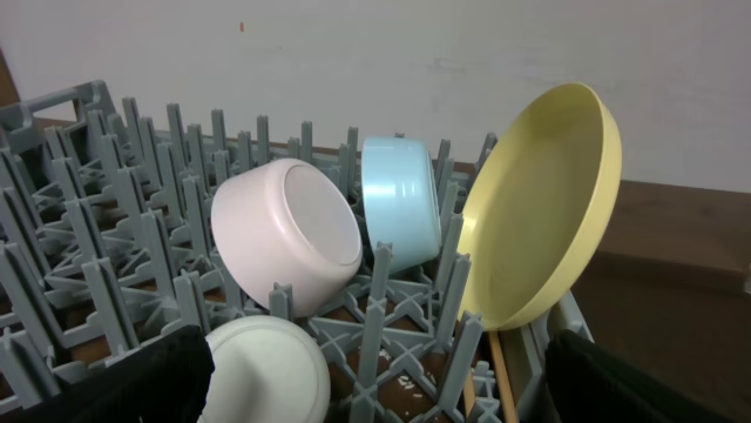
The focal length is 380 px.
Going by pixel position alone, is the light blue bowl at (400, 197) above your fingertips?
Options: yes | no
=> yes
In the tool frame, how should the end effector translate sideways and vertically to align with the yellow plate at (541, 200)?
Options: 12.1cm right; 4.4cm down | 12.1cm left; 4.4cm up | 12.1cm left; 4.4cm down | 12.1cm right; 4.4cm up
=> 12.1cm right; 4.4cm down
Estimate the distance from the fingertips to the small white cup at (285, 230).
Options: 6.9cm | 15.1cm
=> 15.1cm
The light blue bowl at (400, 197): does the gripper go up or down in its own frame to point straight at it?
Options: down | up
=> down
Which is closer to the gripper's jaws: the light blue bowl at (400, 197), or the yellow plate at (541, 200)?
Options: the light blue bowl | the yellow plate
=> the light blue bowl
